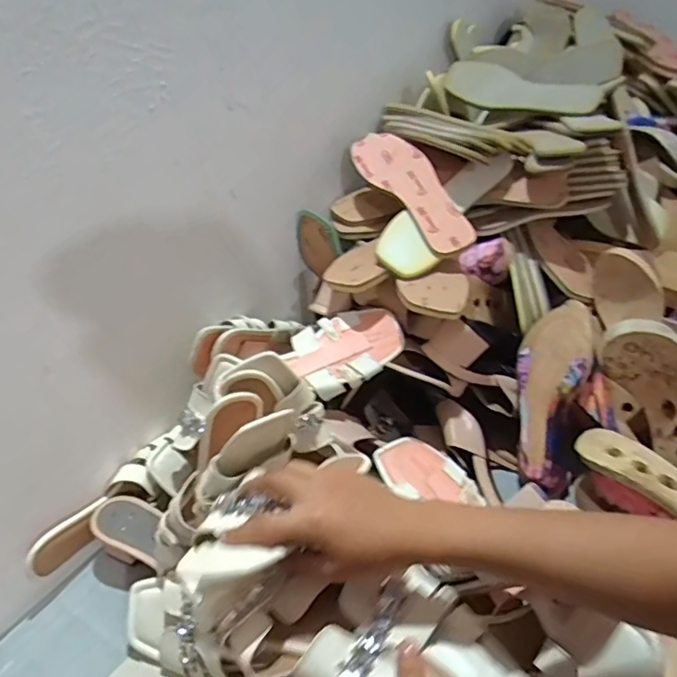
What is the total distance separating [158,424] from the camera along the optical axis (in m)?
0.672

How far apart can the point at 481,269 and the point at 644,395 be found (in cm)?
25.2

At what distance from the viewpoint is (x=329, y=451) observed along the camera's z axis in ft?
1.979

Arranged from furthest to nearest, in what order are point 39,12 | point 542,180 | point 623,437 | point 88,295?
point 542,180 > point 623,437 > point 88,295 > point 39,12

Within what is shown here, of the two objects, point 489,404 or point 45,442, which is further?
point 489,404

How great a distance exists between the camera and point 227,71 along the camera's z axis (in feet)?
1.976

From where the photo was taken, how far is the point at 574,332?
631 millimetres

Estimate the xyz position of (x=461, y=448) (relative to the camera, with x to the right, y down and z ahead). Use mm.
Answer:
(149, 133, 656)

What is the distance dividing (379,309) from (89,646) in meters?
0.496

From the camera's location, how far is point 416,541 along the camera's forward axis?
1.251ft

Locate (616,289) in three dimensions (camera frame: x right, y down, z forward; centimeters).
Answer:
(36.4, -6.4, 70.1)

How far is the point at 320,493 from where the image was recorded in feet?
1.312

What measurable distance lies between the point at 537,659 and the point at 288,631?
0.215 meters

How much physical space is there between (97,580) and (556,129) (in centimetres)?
82.2

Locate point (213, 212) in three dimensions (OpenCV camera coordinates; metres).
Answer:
(-0.146, -0.147, 0.643)

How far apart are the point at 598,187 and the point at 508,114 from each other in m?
0.177

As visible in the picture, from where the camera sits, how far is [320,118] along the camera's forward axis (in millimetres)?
768

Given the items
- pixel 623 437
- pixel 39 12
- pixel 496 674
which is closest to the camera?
pixel 496 674

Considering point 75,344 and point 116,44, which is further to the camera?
point 75,344

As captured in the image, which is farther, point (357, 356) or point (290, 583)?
point (357, 356)

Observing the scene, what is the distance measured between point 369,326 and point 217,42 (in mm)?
359

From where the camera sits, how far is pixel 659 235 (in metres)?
0.811

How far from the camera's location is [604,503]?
0.615m
